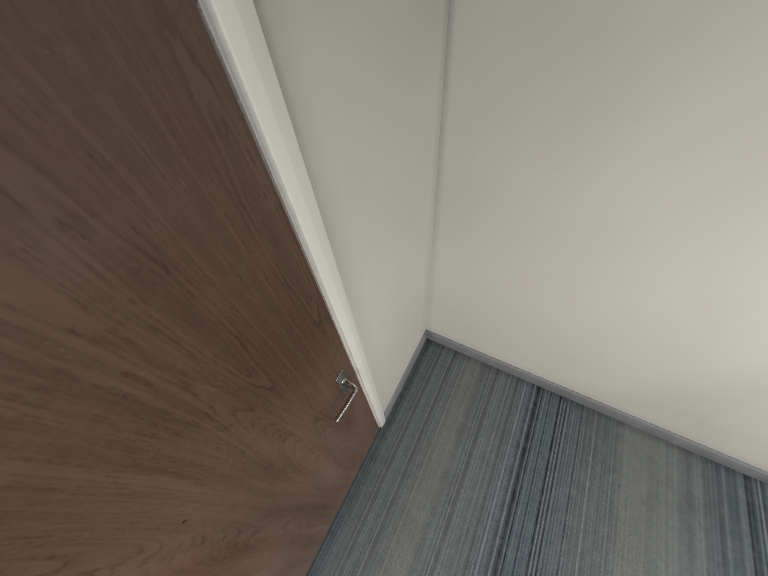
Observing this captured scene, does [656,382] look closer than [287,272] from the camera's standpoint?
No

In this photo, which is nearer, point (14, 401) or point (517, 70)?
point (14, 401)

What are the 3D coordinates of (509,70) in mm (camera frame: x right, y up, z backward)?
(334, 579, -790)

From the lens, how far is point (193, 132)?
0.329 metres

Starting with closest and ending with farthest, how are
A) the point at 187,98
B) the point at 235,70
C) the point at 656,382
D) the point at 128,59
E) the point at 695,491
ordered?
the point at 128,59 < the point at 187,98 < the point at 235,70 < the point at 656,382 < the point at 695,491

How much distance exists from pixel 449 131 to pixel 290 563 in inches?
68.31

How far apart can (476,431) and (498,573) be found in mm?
623

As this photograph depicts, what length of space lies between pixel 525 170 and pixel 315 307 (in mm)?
800

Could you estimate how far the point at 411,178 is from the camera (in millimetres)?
923

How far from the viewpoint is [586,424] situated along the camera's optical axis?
69.57 inches

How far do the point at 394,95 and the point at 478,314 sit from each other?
1.272m

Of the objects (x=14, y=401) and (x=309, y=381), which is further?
(x=309, y=381)

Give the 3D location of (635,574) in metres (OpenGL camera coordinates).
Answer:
(1.172, -1.335, -1.384)

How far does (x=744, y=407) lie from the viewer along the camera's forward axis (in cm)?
125.5

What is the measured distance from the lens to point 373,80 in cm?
58.2

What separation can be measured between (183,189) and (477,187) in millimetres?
979

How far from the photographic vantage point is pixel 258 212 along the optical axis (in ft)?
1.463

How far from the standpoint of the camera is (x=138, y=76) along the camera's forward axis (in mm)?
272

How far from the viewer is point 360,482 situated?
1684 millimetres

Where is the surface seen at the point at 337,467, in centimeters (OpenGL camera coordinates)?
(-20.6, -79.3, -131.2)

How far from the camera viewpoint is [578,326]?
137.0 cm

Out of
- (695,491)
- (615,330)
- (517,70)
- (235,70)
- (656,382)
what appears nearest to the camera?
(235,70)

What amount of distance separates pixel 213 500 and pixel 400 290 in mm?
864
